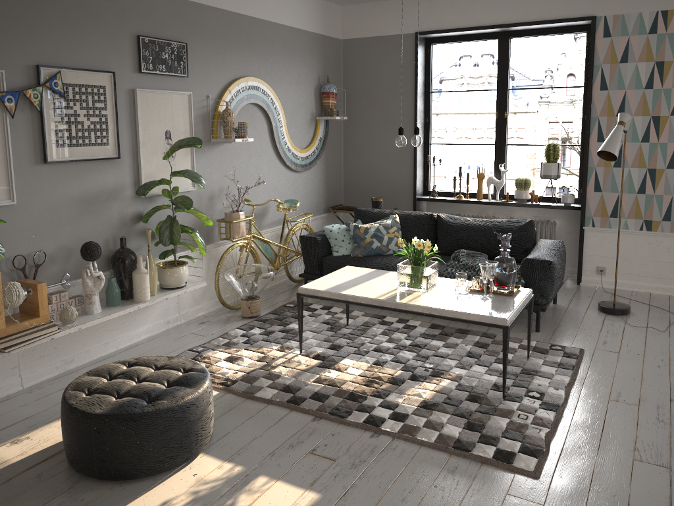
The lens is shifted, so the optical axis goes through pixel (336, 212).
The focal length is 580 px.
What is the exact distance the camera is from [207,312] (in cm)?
510

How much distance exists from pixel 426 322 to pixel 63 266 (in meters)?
2.74

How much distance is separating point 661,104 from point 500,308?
3149 millimetres

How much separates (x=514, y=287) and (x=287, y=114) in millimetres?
3101

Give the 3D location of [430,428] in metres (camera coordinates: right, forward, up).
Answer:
(0.49, 3.09, -1.14)

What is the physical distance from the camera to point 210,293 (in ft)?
16.9

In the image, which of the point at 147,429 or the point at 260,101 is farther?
the point at 260,101

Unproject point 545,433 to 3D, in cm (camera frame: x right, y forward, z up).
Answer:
(108, 303, -114)

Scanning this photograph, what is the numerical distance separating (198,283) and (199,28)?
2.10 meters

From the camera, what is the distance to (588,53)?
5.80m

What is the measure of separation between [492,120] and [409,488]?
36.1 m

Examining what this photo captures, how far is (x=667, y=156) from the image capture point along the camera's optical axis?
541cm

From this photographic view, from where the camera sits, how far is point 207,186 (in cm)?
504

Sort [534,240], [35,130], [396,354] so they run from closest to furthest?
[35,130]
[396,354]
[534,240]

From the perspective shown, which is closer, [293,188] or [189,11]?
[189,11]

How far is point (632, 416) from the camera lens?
3251mm

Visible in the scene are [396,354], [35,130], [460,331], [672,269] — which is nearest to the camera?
[35,130]

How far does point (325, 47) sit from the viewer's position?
6585 millimetres

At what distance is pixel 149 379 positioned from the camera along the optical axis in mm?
2965

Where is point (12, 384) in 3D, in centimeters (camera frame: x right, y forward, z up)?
(-200, 360, -106)

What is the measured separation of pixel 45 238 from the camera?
3743mm

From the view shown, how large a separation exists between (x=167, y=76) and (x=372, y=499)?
3.40 metres
